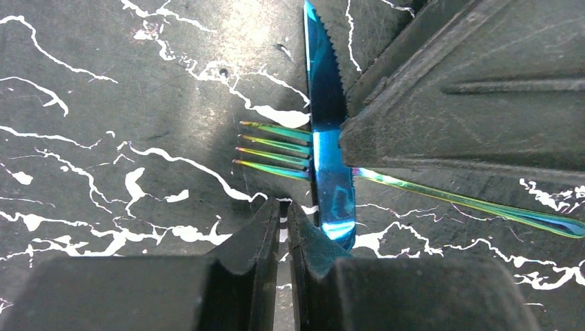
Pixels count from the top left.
Relative to my fingers, the slim iridescent utensil at column 563, row 225 is on my right.
In this image, the depth of the slim iridescent utensil at column 563, row 225 is roughly 177 millimeters.
